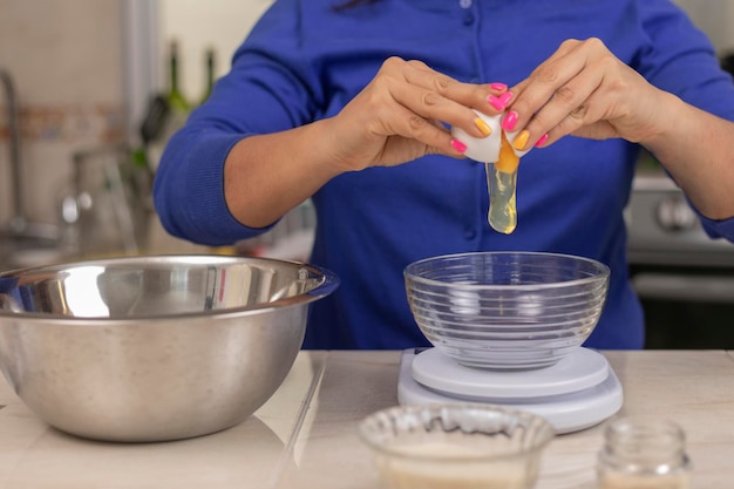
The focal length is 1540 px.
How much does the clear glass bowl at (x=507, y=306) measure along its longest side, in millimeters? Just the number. 161
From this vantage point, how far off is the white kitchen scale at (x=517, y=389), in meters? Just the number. 1.259
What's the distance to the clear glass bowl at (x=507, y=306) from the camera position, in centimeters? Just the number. 126.3
